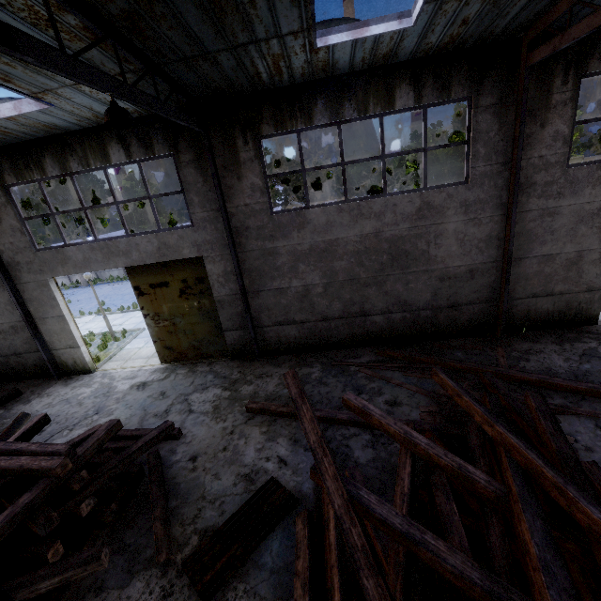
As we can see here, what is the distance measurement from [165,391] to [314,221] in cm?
719

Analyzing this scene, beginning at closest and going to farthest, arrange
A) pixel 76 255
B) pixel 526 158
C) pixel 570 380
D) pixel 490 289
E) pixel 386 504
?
pixel 386 504 → pixel 570 380 → pixel 526 158 → pixel 490 289 → pixel 76 255

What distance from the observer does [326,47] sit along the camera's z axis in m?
6.25

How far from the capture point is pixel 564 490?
3.67 metres

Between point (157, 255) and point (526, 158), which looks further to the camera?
point (157, 255)

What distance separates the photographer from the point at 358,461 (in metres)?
6.27

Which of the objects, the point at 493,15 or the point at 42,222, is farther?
the point at 42,222

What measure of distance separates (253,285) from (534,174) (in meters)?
8.49

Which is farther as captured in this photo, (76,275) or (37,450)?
(76,275)

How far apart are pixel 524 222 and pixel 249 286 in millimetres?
8298

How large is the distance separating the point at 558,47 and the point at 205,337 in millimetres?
11828

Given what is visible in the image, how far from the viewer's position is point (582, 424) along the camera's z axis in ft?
20.5

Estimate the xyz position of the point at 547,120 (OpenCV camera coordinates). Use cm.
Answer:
(621, -453, 757)

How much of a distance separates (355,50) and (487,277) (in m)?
7.03

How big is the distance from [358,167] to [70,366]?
921 inches

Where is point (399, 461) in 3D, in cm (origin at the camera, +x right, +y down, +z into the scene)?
(167, 272, 507)

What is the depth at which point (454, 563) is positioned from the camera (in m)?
3.42

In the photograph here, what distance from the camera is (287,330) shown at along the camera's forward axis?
33.8ft

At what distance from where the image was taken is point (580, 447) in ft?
19.0

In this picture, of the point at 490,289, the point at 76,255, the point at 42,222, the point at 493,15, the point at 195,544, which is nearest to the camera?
the point at 195,544

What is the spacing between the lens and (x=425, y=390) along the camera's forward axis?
25.8 feet

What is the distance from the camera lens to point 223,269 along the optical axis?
966 cm

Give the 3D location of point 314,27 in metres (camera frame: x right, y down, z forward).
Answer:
(0.25, -4.96, 5.46)
